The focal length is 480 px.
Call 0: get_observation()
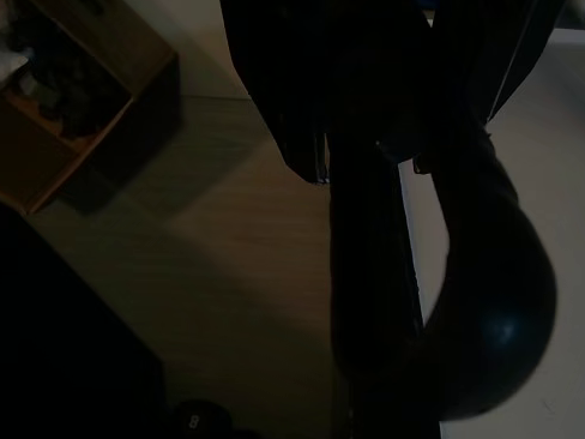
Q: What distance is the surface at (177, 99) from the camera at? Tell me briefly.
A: 75.9 centimeters.
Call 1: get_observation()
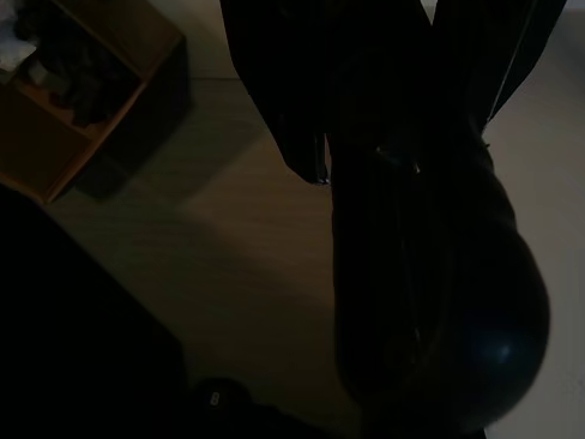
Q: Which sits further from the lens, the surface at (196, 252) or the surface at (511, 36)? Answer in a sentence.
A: It would be the surface at (196, 252).
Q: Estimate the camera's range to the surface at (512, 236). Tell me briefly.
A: Close to 5.8 centimeters.
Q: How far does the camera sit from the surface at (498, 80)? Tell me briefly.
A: Looks like 6.9 centimeters.
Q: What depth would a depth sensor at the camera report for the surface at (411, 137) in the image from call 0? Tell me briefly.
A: Maybe 6.6 centimeters.
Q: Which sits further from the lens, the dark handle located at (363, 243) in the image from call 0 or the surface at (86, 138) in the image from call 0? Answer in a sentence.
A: The surface at (86, 138) in the image from call 0 is further.
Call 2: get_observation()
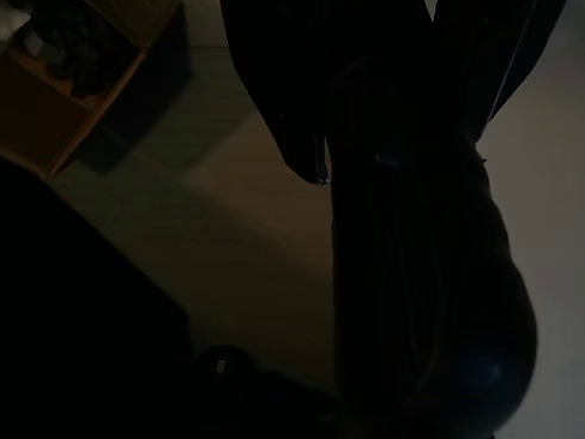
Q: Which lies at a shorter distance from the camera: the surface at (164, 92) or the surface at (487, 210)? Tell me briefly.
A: Going with the surface at (487, 210).
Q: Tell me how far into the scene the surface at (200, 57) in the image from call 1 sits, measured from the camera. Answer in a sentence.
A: I'd estimate 72.2 centimeters.
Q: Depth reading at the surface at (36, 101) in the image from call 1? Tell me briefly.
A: Approximately 73.9 centimeters.
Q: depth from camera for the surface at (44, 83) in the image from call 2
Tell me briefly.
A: About 73.2 centimeters.
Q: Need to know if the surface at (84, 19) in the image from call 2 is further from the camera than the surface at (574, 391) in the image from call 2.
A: yes
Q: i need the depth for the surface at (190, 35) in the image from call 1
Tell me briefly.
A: Roughly 70.0 centimeters.
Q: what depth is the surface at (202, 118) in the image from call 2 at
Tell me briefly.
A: 79.3 centimeters, roughly.
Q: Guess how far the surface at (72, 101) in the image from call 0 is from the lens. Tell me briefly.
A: Looks like 69.3 centimeters.
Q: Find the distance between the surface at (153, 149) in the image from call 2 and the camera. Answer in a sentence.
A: It's about 83.3 centimeters away.
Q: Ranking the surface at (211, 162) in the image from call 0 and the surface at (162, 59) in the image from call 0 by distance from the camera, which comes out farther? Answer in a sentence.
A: It would be the surface at (211, 162) in the image from call 0.
